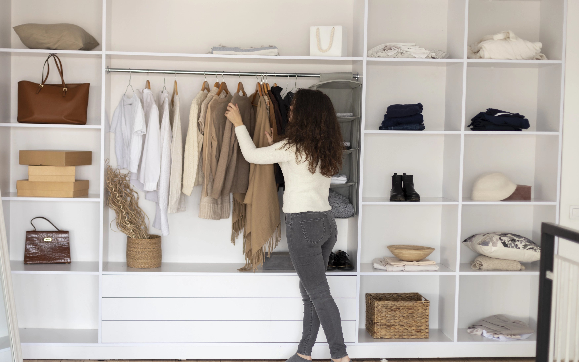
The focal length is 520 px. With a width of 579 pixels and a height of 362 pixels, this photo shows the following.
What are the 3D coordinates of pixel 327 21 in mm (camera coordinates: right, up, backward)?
(258, 1099, -3607)

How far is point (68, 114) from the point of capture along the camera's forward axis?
3.19 meters

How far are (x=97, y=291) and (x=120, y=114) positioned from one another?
1.23 metres

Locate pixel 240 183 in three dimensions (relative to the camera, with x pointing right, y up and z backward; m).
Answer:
(-0.31, -0.02, -3.24)

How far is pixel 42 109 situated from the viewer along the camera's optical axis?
3.16 metres

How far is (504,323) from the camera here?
3619 millimetres

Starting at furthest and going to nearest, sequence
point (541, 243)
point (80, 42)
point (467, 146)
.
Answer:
point (467, 146)
point (80, 42)
point (541, 243)

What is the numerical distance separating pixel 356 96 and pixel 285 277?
125cm

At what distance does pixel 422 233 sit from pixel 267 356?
4.58ft

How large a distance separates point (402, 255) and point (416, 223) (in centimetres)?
37

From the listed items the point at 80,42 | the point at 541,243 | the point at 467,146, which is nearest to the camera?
the point at 541,243

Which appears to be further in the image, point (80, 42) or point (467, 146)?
point (467, 146)

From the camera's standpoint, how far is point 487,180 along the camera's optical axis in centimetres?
346

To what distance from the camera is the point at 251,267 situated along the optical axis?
11.0 feet

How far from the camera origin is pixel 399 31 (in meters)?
3.66

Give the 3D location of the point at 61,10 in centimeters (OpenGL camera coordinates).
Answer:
(-150, 112, -342)

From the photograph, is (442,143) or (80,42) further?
(442,143)

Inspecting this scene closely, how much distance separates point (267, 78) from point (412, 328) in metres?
1.92

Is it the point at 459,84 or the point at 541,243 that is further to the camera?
the point at 459,84

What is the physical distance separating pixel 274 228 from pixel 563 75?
2.11m

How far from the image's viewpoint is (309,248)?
282 cm

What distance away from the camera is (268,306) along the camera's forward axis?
3261 mm

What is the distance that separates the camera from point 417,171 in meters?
3.71
